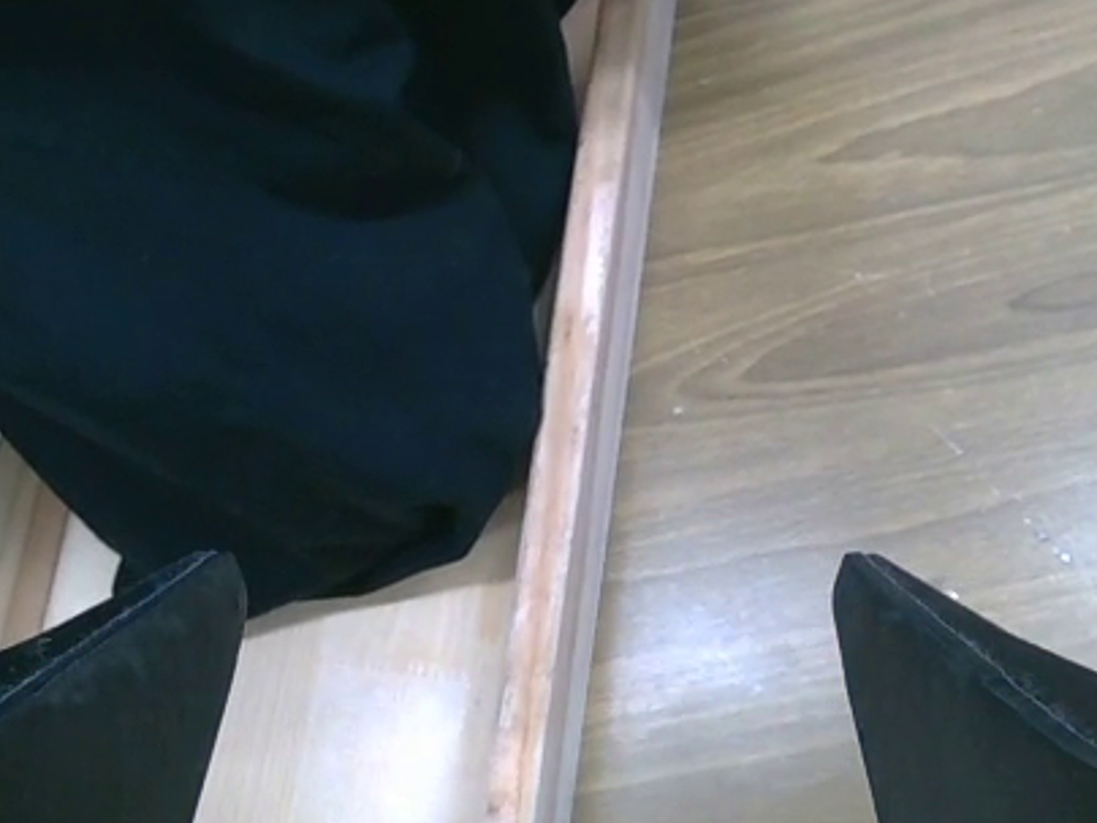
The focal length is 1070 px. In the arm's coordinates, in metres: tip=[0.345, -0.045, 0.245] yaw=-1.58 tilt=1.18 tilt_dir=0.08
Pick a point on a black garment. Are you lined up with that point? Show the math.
Black garment: pixel (142, 99)
Spot straight below the gripper: (702, 692)
Gap right in the picture ≈ -0.125 m
Gap up in the picture ≈ 0.143 m
Picture right, in the arm's axes = (cos(yaw), sin(yaw)) = (cos(-1.58), sin(-1.58)) = (-0.009, -1.000)
Picture up, in the arm's axes = (-sin(yaw), cos(yaw)) = (1.000, -0.009)
Move = gap right × picture right + gap up × picture up = -0.125 × (-0.009, -1.000) + 0.143 × (1.000, -0.009) = (0.144, 0.124) m
Goal = tip + move = (0.345, -0.045) + (0.144, 0.124) = (0.489, 0.079) m
Length of the move = √(0.144² + 0.124²) = 0.190 m
Lined up (within 0.02 m)? 0.190 ≥ 0.02, so no
